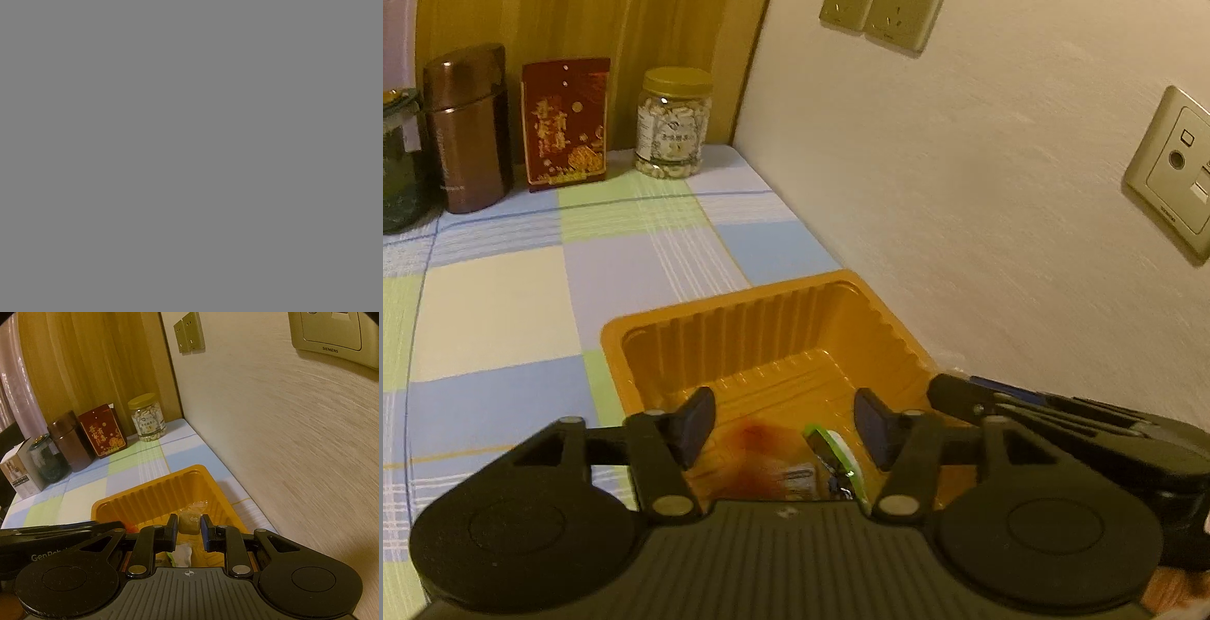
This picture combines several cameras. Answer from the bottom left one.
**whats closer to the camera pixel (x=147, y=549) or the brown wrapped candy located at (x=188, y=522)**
That would be pixel (x=147, y=549).

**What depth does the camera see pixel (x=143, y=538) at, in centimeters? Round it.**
I'd say 8 cm.

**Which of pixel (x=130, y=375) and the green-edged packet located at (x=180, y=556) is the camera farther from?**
The farther one is pixel (x=130, y=375).

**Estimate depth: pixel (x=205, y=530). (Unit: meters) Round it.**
Looks like 0.10 m.

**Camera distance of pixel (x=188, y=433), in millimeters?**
545 mm.

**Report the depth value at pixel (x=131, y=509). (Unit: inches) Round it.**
The camera is 12 in from pixel (x=131, y=509).

